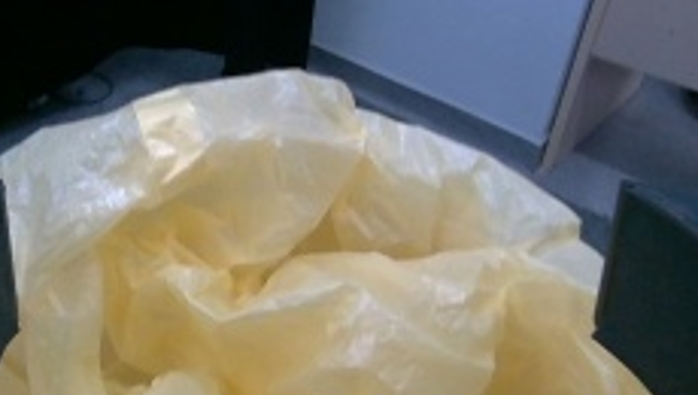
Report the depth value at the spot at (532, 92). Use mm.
about 1625 millimeters

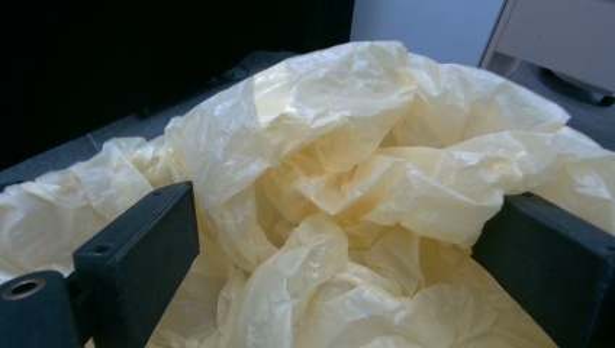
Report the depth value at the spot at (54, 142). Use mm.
about 1145 millimeters

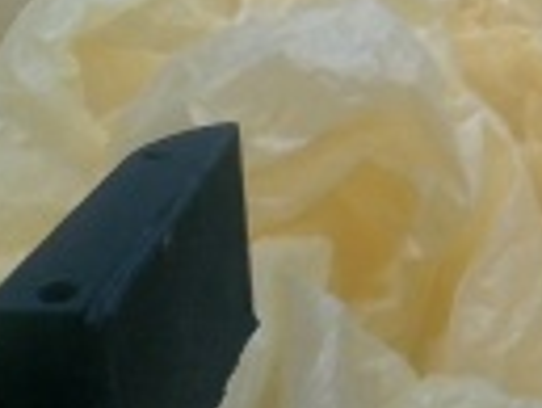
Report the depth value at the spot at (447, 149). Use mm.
about 160 millimeters

